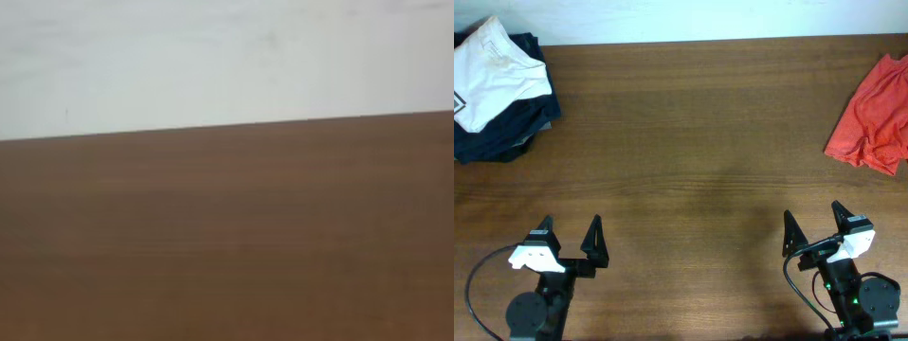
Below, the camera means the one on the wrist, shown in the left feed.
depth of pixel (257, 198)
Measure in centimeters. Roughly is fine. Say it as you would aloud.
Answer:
Forty-nine centimetres
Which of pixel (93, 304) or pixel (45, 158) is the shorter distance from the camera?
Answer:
Pixel (93, 304)
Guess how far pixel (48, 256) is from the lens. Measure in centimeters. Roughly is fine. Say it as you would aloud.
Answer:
Forty-five centimetres
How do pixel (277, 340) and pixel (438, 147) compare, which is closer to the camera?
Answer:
Pixel (277, 340)
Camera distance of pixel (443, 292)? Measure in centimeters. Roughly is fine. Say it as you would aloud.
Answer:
Thirty-five centimetres
